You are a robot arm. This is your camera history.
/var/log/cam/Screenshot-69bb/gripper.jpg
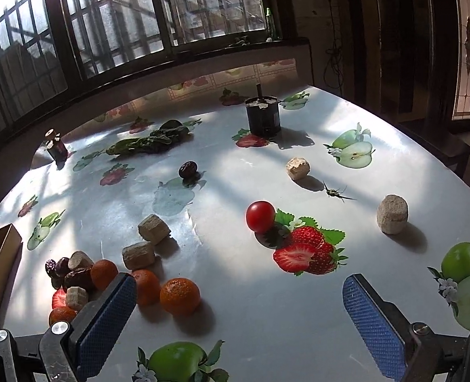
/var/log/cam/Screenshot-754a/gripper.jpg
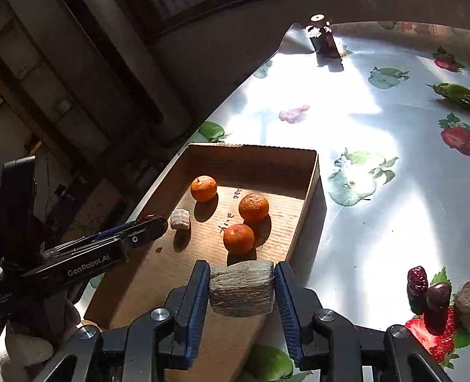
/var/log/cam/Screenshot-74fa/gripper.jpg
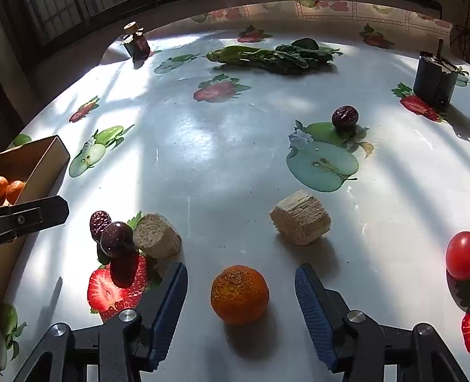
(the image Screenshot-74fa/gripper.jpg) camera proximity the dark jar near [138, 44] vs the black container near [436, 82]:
The black container.
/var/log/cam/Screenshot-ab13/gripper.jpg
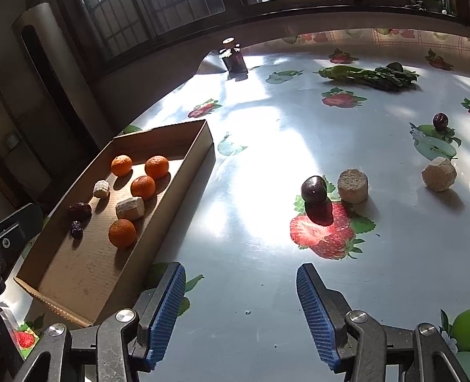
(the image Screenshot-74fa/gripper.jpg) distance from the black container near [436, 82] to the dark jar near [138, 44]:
0.613 m.
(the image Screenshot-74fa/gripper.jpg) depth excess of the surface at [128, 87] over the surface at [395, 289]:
0.272 m.
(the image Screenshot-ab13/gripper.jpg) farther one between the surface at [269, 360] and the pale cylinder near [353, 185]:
The pale cylinder near [353, 185].
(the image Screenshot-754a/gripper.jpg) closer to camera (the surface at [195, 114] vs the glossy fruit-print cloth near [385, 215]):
The glossy fruit-print cloth near [385, 215].
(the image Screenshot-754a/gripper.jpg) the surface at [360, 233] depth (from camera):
0.224 m.
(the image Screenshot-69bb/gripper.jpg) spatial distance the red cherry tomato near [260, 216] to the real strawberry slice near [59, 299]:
0.252 m.
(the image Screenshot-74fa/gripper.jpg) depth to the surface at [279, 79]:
0.303 m.
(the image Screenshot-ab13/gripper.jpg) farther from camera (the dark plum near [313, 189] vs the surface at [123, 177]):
The surface at [123, 177].
